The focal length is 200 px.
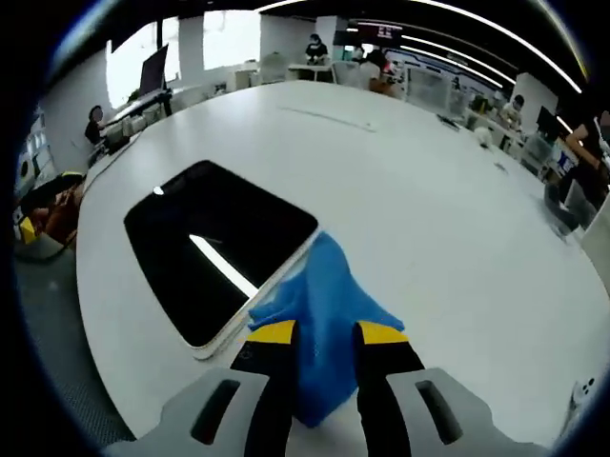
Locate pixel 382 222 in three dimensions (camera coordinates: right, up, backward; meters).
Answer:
(0.067, 0.011, -0.199)

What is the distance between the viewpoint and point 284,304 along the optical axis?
126mm

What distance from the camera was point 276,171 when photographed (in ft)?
0.809

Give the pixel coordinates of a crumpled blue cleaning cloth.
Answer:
[329, 305]

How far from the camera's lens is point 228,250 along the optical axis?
16.0 cm

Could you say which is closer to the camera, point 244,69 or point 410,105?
point 410,105

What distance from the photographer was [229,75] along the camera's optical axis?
10.485 ft

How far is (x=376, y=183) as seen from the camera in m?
0.245

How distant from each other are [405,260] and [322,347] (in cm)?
11.5

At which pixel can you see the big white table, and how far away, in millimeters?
(448, 237), 192 millimeters

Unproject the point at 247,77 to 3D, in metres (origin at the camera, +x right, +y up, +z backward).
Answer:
(-1.496, 3.326, -3.157)

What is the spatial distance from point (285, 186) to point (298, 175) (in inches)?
1.08

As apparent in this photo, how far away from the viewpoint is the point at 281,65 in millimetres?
2655

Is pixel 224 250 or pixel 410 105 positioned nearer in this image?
pixel 224 250

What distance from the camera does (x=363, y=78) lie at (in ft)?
5.080

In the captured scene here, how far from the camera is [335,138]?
331 mm

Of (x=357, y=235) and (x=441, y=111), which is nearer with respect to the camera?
(x=357, y=235)

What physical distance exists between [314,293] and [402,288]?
0.277ft

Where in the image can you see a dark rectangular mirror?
[215,243]

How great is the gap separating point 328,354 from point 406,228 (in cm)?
15.4
